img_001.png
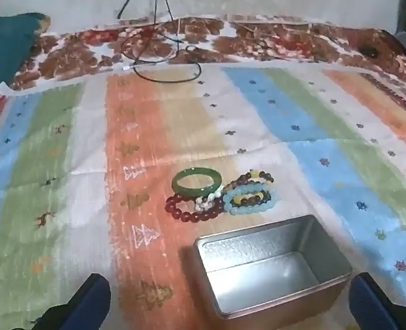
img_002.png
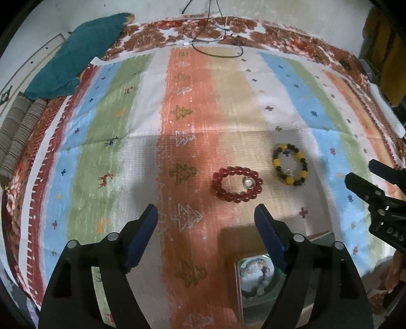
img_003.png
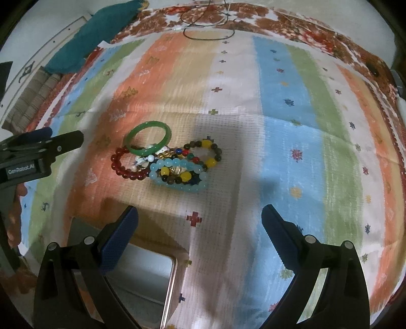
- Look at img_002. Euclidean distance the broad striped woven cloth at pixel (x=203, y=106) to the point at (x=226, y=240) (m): 0.251
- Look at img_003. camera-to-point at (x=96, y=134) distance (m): 0.253
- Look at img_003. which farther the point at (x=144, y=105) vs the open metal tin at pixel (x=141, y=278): point at (x=144, y=105)
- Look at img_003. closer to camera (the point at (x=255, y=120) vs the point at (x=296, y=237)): point at (x=296, y=237)
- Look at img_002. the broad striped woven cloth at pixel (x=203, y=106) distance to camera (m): 0.303
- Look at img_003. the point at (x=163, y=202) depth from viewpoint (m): 0.202
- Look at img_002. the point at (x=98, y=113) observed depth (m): 0.297
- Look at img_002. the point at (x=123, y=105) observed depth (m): 0.306
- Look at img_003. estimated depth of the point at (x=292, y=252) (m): 0.063
